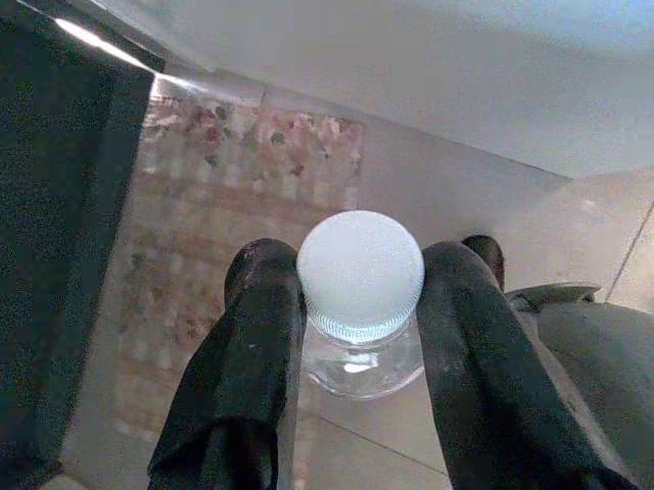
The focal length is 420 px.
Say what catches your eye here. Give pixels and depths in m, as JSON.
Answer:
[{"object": "white ribbed cap", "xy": [360, 276], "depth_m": 0.088}, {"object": "patterned mat", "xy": [220, 224], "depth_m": 0.697}]

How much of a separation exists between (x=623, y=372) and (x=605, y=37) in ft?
0.622

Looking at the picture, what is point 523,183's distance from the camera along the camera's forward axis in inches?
23.14

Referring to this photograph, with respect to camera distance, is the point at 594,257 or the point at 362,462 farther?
the point at 362,462

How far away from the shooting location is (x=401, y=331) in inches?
3.62

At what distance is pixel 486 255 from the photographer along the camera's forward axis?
591 mm

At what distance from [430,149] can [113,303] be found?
2.024 ft

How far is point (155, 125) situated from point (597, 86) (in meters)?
0.646

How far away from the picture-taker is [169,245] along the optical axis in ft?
2.362

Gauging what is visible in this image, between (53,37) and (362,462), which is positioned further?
(362,462)

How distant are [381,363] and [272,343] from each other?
0.052m

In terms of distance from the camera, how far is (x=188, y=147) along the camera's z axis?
2.281 ft

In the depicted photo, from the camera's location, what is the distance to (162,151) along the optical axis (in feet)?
2.314

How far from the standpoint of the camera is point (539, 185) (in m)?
0.583

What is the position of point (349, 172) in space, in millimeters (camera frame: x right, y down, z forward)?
(28, -115, 643)

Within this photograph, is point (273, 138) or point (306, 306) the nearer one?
point (306, 306)

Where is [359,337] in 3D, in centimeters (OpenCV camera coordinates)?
(0.6, 2.0, 8.8)

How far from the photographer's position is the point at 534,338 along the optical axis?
6.5 cm
